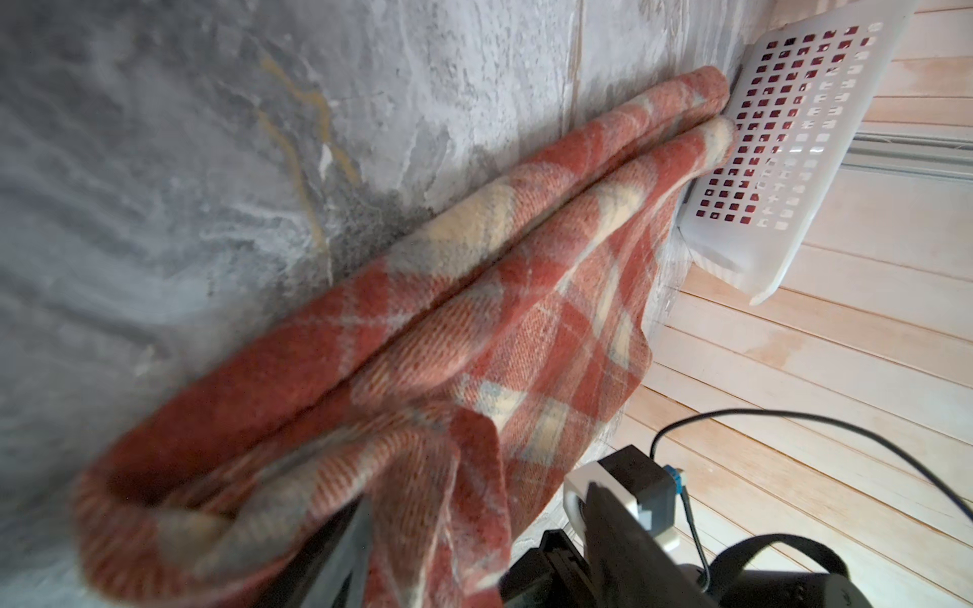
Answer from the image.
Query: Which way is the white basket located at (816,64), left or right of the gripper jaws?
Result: Right.
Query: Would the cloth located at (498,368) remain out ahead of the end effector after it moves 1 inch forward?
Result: Yes.
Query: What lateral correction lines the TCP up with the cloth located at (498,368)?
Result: 0.3 inches right.
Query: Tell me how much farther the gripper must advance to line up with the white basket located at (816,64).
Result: Approximately 11.5 inches.
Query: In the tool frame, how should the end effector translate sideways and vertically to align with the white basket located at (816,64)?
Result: 11.6 inches right / 5.3 inches up.
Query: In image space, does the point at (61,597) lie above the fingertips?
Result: No.
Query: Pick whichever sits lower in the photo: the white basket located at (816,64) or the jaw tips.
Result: The jaw tips.
